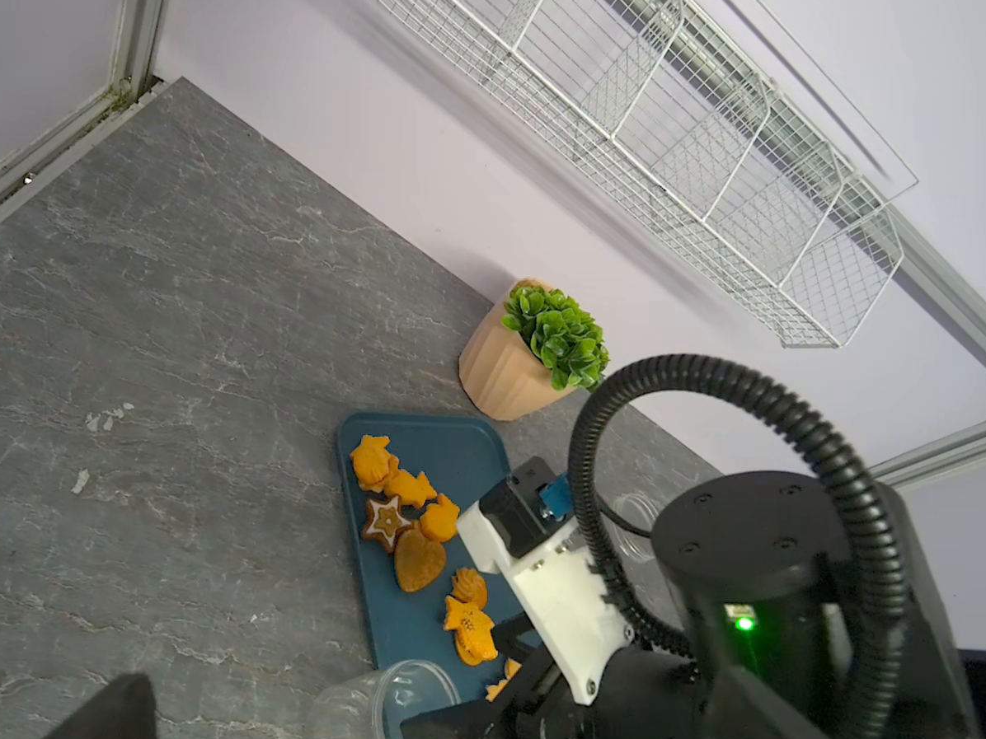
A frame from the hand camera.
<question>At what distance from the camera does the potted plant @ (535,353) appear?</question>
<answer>0.572 meters</answer>
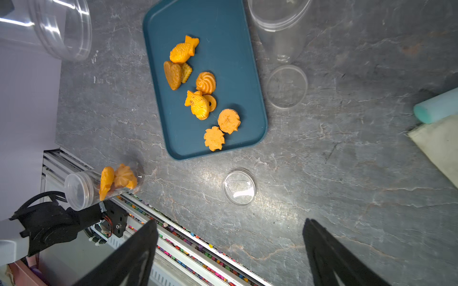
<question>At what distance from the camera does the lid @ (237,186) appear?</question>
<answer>0.304 meters</answer>
